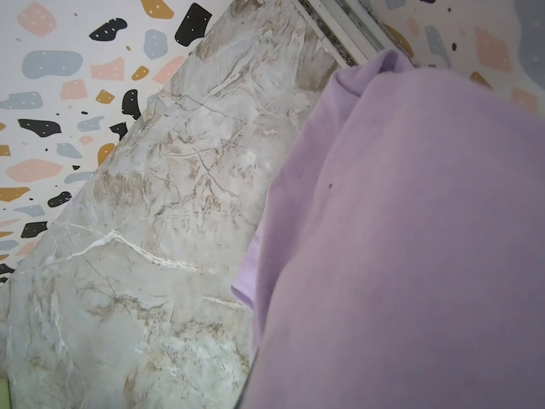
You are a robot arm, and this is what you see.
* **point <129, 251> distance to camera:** 39 cm.
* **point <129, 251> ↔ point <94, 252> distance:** 9 cm.
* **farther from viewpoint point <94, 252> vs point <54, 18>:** Point <94, 252>.
